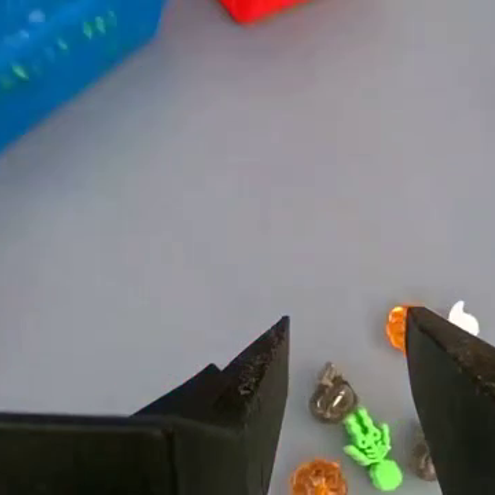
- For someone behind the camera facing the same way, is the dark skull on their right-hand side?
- yes
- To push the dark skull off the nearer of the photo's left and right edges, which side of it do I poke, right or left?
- left
